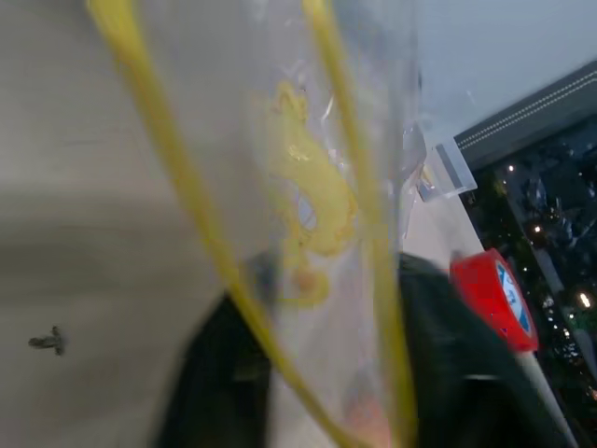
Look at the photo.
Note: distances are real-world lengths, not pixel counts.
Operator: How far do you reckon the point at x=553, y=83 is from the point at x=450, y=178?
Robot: It's about 426 mm.
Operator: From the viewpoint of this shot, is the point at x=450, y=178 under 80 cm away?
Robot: Yes.
